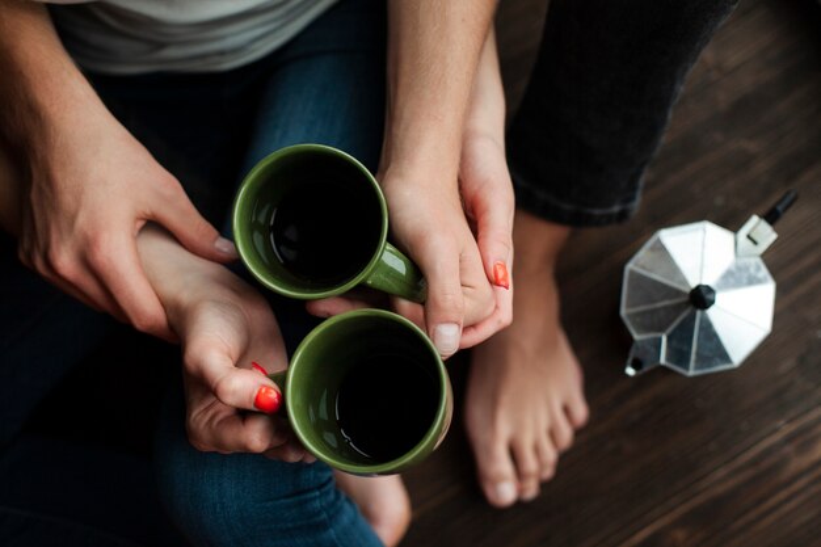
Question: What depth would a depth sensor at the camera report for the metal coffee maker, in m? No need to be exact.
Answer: About 0.76 metres.

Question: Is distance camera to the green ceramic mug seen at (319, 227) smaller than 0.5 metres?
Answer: No.

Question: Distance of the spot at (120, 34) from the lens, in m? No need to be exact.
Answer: About 0.67 metres.

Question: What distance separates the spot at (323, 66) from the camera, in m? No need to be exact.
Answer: About 0.71 metres.

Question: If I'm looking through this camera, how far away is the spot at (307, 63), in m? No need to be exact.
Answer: About 0.71 metres.

